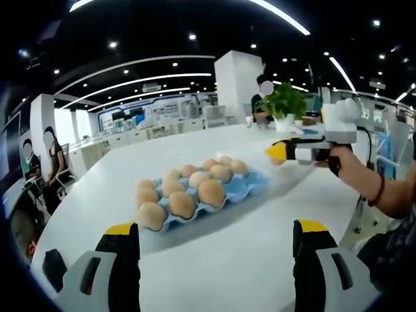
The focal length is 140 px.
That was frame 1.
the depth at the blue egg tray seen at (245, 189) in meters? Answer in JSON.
{"result_m": 0.23}
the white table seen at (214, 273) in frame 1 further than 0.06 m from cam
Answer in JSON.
{"result": true}
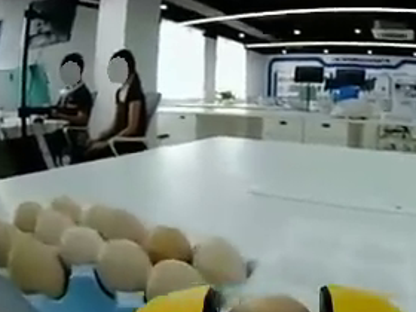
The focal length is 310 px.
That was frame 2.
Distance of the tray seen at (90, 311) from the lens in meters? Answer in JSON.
{"result_m": 0.18}
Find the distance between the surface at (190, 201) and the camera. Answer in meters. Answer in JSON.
{"result_m": 0.49}
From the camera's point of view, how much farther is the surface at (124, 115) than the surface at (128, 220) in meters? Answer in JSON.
{"result_m": 2.12}
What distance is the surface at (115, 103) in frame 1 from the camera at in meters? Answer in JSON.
{"result_m": 4.74}
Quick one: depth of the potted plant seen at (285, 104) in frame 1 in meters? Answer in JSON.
{"result_m": 0.71}
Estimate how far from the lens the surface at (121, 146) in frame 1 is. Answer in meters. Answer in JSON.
{"result_m": 2.30}
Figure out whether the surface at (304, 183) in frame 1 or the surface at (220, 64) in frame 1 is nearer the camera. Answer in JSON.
{"result": "surface at (304, 183) in frame 1"}
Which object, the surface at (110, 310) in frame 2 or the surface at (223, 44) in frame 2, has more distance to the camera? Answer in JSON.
{"result": "surface at (223, 44) in frame 2"}
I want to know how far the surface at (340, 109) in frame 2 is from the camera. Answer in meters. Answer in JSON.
{"result_m": 2.77}
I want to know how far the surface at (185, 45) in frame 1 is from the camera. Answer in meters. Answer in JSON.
{"result_m": 2.67}
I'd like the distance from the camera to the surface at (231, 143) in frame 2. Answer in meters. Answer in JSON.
{"result_m": 1.09}
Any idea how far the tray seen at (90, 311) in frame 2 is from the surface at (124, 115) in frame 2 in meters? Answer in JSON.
{"result_m": 2.32}
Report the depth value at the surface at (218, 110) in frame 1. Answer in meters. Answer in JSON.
{"result_m": 3.27}
